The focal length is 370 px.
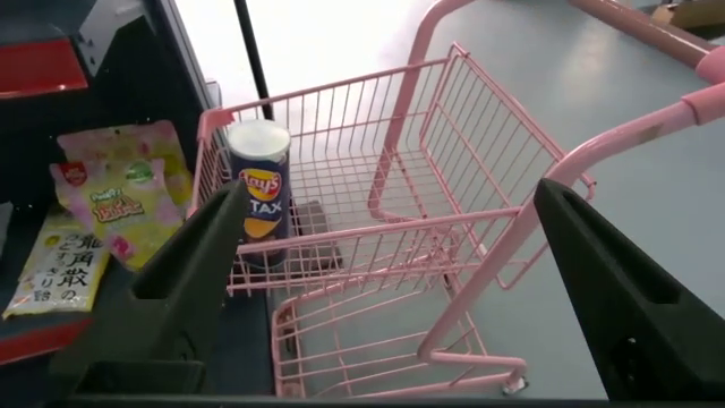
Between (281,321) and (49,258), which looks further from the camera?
(281,321)

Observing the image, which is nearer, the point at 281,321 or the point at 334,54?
the point at 281,321

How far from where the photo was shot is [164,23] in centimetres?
57.8

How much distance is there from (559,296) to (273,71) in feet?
5.896

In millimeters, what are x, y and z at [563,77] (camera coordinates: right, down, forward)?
(1208, -748, 2175)

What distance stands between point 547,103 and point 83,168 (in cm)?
210.1

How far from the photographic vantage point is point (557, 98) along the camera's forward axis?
6.672 ft

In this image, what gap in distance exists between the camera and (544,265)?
1.193 m

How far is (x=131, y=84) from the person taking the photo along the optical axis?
0.586 meters

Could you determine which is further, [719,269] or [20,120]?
[719,269]

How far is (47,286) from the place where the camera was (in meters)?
0.606

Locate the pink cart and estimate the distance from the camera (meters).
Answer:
[706,104], 0.330 meters

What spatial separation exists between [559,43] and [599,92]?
0.595 m

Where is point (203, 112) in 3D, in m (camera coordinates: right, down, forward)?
(-0.253, -0.148, 0.598)

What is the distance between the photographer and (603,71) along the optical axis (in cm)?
220.8

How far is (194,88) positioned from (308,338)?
0.689 m

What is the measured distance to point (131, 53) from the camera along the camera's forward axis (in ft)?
1.856

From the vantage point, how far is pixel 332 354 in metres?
0.963
